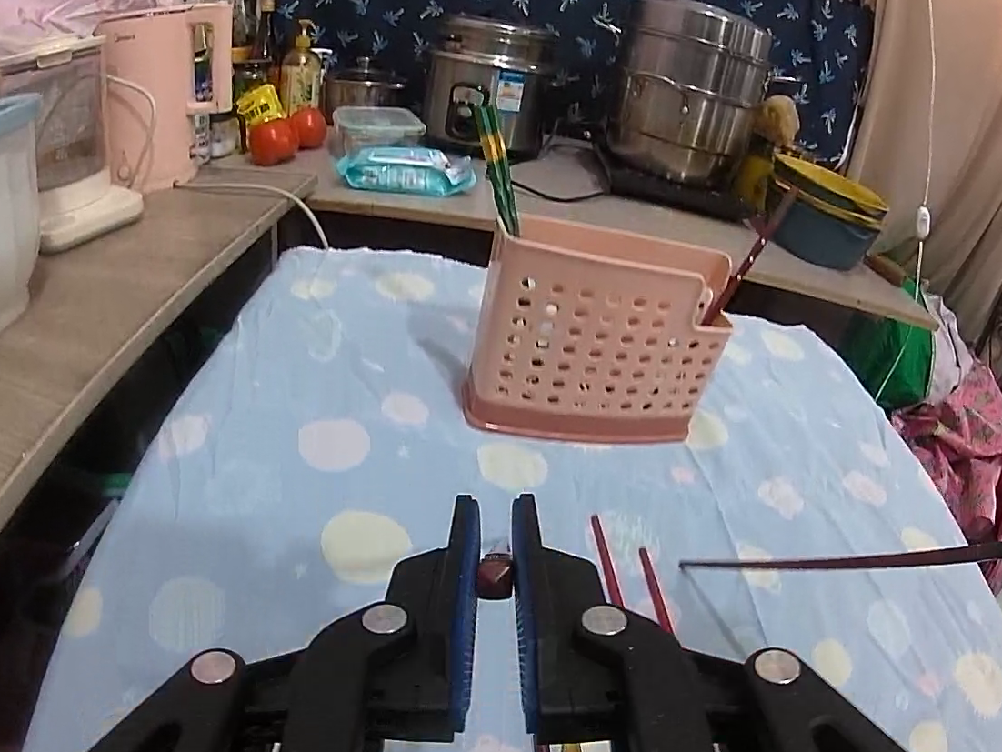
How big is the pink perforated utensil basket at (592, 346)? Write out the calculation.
Actual span ≈ 16.0 cm
Edge pixels: (582, 441), (620, 231)
Apparent span = √((620 − 582)² + (441 − 231)²) = 213 px
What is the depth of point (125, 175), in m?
0.571
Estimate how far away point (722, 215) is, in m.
0.933
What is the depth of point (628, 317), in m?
0.365
